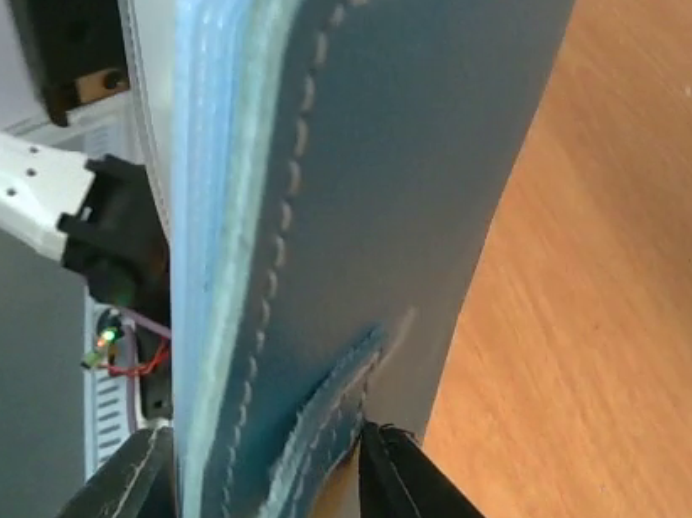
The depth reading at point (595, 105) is 552 millimeters.
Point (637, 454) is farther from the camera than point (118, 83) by 243 millimeters.
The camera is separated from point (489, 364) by 463 millimeters.
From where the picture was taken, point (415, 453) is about 84 millimeters away.
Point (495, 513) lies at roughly 415 millimeters from the camera.
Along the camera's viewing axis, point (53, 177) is 408 millimeters out.
